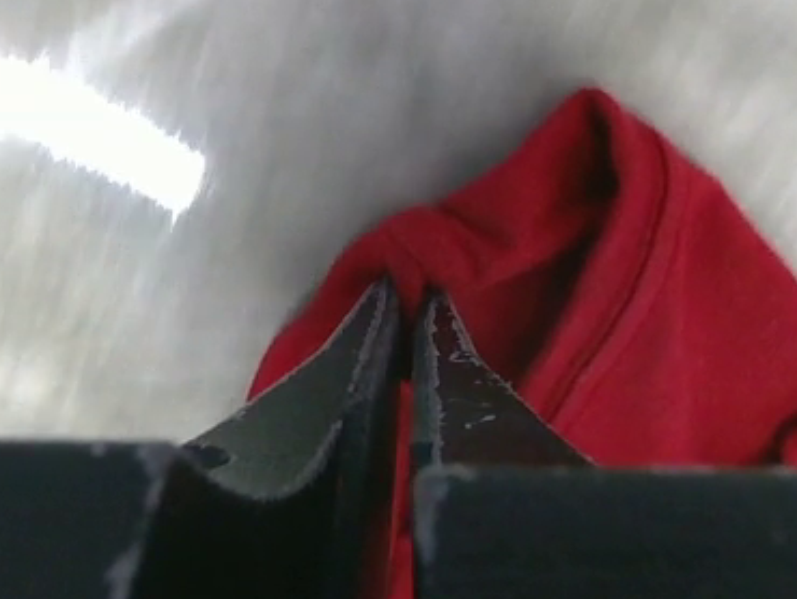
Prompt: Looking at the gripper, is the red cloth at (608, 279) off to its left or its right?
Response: From the hand's current position, the red cloth at (608, 279) is to the right.

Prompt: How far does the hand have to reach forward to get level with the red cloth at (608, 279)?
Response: The red cloth at (608, 279) lies ahead of the gripper tips, along the gripper axis, by 0.6cm.

